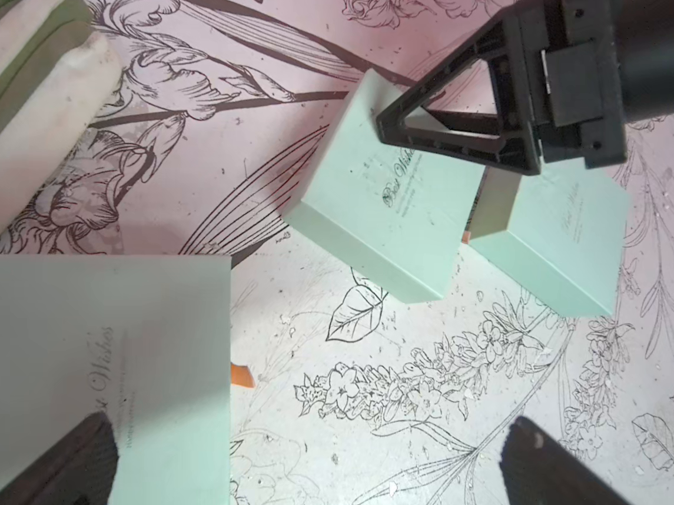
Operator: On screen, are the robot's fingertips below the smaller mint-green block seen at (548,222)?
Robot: Yes.
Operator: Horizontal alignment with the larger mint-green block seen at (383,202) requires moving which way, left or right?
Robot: Right.
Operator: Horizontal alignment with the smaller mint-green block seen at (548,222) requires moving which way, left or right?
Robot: Right.
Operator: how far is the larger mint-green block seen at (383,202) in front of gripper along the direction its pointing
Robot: 0.126 meters.
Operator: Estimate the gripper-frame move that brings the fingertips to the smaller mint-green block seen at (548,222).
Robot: Right by 0.148 meters, then down by 0.027 meters, then forward by 0.155 meters.
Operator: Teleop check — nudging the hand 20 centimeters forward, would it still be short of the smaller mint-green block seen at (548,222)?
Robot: No.
